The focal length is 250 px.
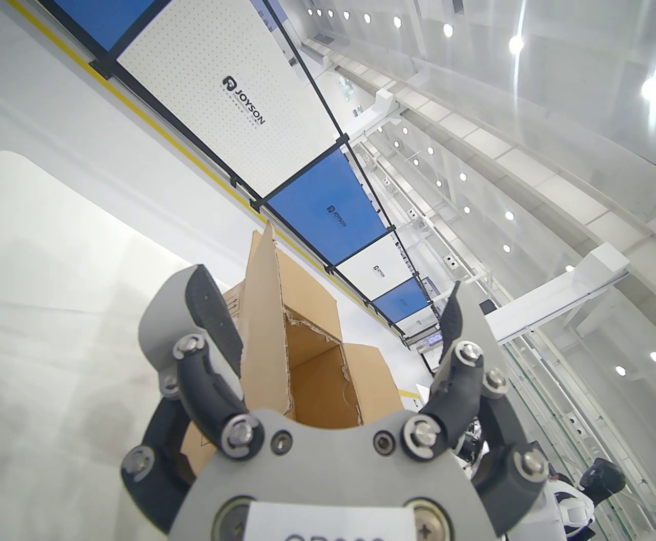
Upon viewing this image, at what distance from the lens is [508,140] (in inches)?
284.48

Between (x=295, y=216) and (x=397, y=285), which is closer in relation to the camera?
(x=295, y=216)

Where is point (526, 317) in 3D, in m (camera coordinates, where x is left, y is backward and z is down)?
(-4.755, -5.908, 1.179)

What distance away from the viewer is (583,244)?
5.88 m

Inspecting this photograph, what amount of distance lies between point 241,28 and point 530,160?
26.918ft

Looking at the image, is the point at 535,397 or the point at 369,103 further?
the point at 369,103

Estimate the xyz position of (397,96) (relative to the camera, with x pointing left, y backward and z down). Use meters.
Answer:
(-2.507, -9.545, -6.984)

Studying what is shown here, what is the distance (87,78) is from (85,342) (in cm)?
193.1

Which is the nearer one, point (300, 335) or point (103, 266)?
point (103, 266)

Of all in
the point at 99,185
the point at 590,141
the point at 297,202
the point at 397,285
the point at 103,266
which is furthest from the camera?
the point at 590,141

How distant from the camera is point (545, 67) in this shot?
5440mm

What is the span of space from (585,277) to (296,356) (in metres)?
7.43

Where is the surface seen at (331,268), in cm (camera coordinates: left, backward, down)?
(3.5, -336.9, -3.4)

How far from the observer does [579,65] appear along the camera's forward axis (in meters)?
4.68

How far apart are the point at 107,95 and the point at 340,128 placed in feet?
5.44

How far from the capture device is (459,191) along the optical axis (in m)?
9.14

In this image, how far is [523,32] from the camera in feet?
17.69

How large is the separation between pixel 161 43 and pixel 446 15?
9.58 meters

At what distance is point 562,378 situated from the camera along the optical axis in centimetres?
743.5

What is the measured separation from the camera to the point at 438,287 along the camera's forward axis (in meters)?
8.65

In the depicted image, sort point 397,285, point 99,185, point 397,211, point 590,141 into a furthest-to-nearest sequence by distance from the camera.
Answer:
point 397,211
point 590,141
point 397,285
point 99,185

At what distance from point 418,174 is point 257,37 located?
9.80 metres

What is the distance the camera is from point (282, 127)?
200.2 centimetres
